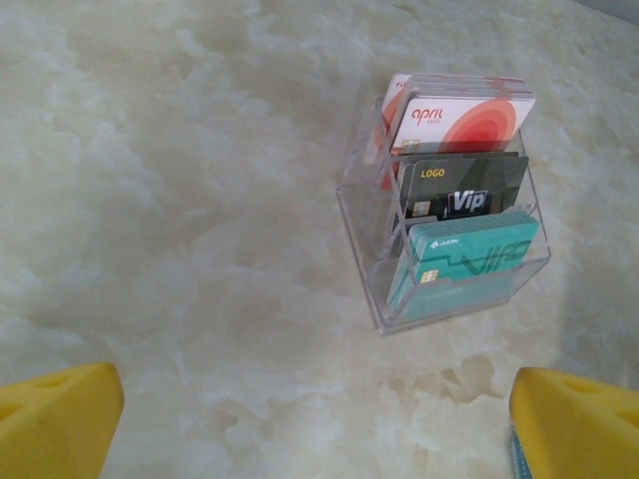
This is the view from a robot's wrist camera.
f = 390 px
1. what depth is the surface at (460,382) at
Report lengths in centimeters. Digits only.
23.5
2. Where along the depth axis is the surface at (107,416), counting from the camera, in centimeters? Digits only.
8.9
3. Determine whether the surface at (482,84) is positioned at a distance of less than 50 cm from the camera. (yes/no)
Yes
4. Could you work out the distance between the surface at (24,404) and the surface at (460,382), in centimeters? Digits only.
22.4
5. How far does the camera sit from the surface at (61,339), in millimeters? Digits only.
175
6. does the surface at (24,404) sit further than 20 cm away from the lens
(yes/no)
No
